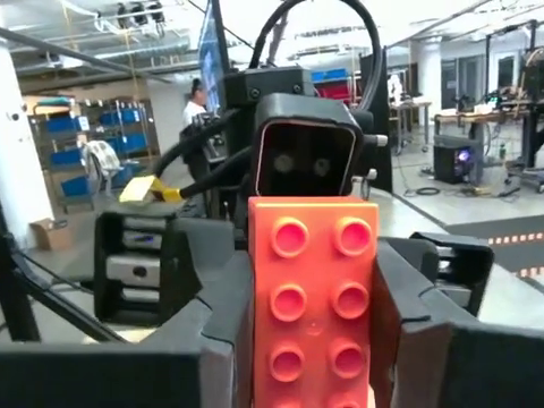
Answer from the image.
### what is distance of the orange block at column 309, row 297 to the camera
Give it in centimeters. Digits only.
9.7

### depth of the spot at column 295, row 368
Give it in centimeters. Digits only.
9.5

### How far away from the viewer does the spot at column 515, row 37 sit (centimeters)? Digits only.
474.5

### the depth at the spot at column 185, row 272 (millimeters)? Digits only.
150

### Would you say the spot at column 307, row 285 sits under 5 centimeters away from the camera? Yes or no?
No.

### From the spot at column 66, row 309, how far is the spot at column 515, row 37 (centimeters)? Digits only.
579.6

